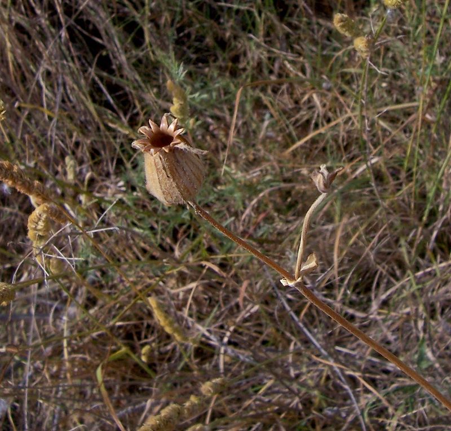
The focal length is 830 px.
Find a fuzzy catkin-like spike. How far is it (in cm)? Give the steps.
Position in the image: (166, 321)
Edge pixels: (148, 298), (184, 342)
Size in pixels = √((184 − 148)² + (342 − 298)²) = 57 px
Real size ≈ 1.5 cm
Depth = focal length × real size ÷ size in pixels = 830 × 1.5 ÷ 57 = 21.8 cm
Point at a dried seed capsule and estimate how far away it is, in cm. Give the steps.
Position in the image: (169, 162)
Edge pixels: (149, 119), (184, 202)
Size in pixels = √((184 − 149)² + (202 − 119)²) = 90 px
Real size ≈ 1.8 cm
Depth = focal length × real size ÷ size in pixels = 830 × 1.8 ÷ 90 = 16.6 cm
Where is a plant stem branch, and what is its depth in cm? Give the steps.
Position in the image: (239, 240)
Edge pixels: (189, 203), (291, 278)
Size in pixels = √((291 − 189)² + (278 − 203)²) = 127 px
Real size ≈ 2.5 cm
Depth = focal length × real size ÷ size in pixels = 830 × 2.5 ÷ 127 = 16.3 cm
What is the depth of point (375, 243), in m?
0.28
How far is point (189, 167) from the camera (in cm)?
16.4
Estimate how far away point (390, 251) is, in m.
0.28
